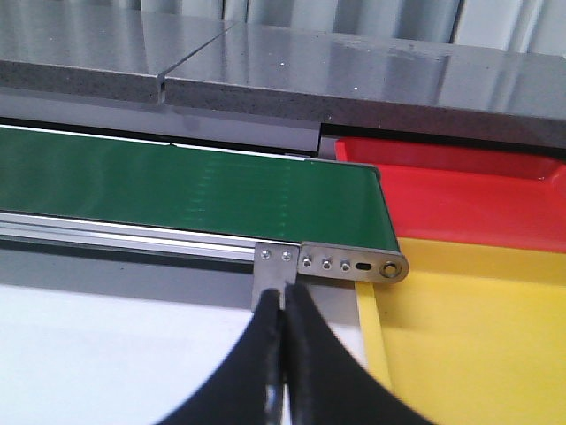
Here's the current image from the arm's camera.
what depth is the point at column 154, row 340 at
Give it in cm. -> It's about 32.1 centimeters away.
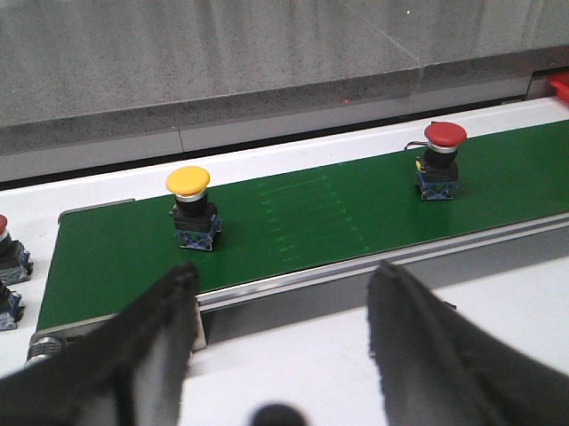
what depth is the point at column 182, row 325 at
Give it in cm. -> It's about 10.0 centimeters away.
